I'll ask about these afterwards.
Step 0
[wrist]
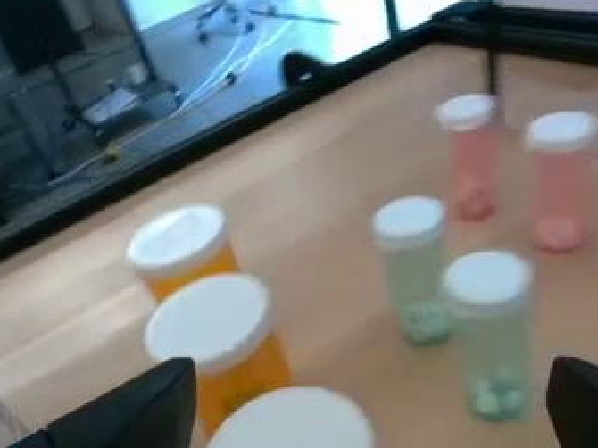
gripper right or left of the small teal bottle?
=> Left
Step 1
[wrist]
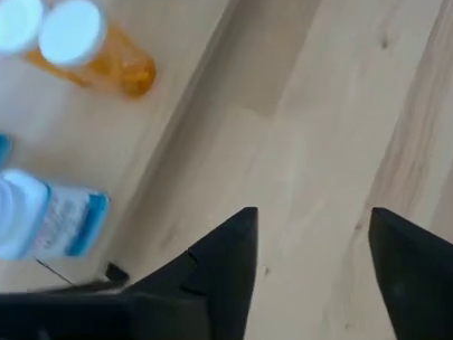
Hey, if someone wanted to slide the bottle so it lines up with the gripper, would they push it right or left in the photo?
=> Right
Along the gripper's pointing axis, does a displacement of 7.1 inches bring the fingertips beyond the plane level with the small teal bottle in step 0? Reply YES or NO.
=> YES
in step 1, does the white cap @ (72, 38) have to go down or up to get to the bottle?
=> Down
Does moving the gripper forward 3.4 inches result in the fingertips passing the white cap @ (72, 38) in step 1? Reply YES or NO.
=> NO
